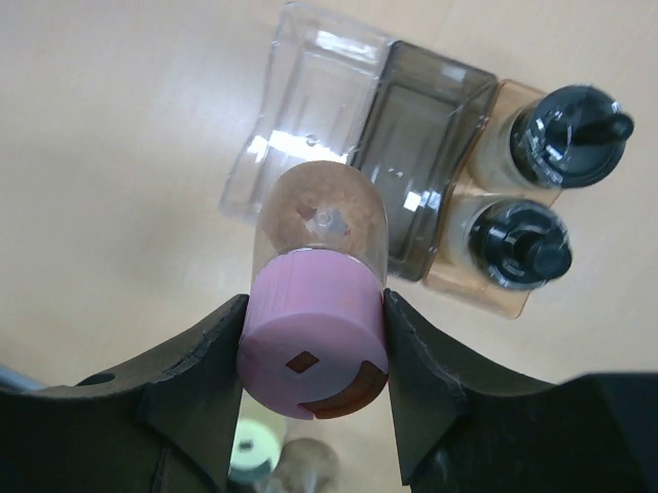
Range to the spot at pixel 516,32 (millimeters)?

around 338 mm

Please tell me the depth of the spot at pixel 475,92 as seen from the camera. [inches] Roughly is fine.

around 12 in

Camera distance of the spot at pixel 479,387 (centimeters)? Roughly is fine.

around 6 cm

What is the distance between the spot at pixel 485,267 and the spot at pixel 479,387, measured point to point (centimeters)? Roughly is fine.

around 20 cm

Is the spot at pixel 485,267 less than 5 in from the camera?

no

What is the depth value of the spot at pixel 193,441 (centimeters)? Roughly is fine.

around 9 cm

